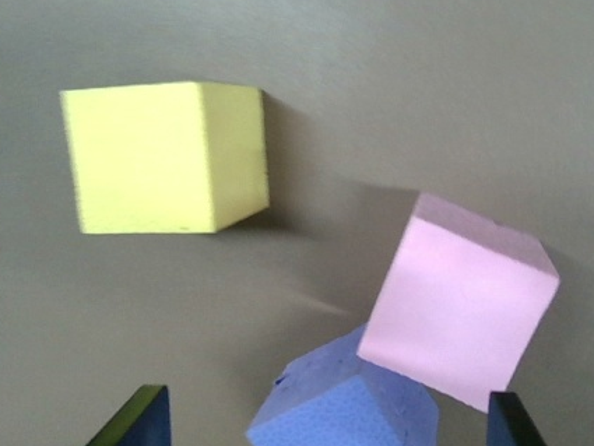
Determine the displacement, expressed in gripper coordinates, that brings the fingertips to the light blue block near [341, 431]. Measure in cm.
Move the gripper 0.1 cm to the right, 3.3 cm down and 5.8 cm forward.
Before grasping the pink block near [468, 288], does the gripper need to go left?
Nope.
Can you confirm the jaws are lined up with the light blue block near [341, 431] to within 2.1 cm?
Nope.
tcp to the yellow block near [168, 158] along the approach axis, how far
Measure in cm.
5.6 cm in the pointing direction.
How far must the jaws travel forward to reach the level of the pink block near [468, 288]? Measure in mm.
I'd say 47 mm.
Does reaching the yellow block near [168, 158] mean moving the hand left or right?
Hmm, left.
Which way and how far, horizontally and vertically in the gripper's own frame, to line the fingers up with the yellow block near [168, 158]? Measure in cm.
The sideways and vertical offset from the gripper's axis to the yellow block near [168, 158] is 6.7 cm to the left and 8.0 cm up.
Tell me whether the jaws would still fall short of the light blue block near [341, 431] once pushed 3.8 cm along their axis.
Yep.
